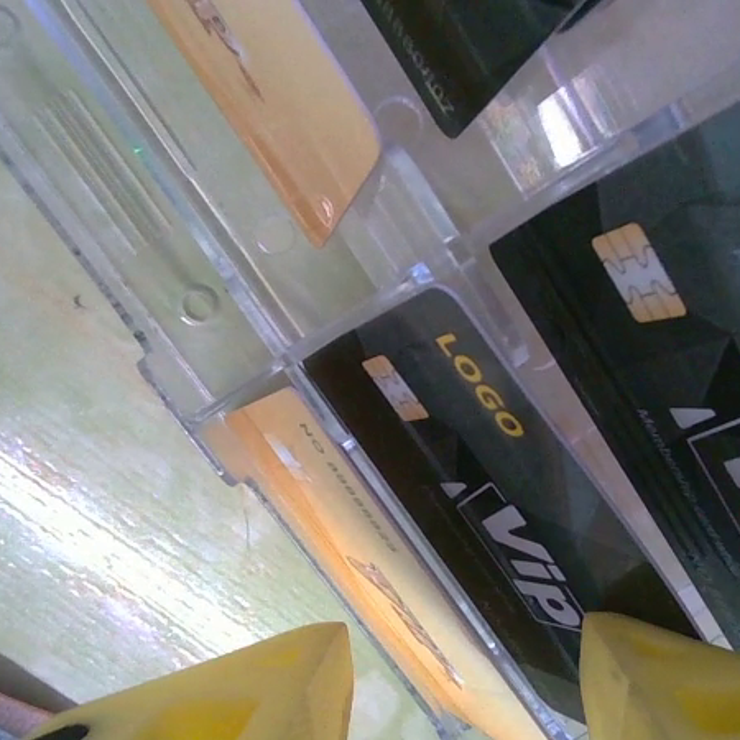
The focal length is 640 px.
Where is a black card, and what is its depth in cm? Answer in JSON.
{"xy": [508, 510], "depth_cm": 8.9}
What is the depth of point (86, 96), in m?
0.12
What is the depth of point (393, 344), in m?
0.08
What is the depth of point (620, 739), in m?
0.07
